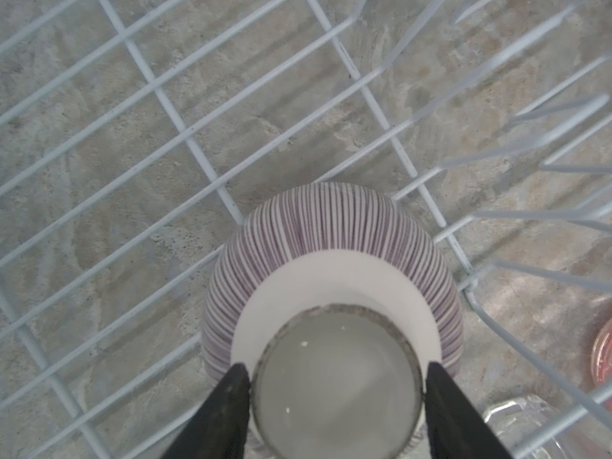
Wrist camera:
### Is the dish rack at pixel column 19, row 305 within a radius of 0.1 metres around the gripper fingertips? Write 1 for yes and 0 for no.
0

